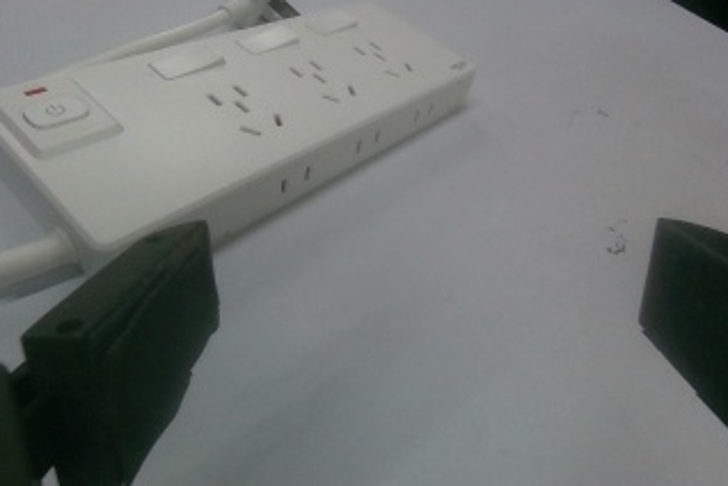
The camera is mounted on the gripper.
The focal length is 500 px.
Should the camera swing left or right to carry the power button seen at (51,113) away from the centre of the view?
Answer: Right
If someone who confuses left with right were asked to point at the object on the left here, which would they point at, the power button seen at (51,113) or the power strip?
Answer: The power strip
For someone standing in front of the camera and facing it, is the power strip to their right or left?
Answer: Right
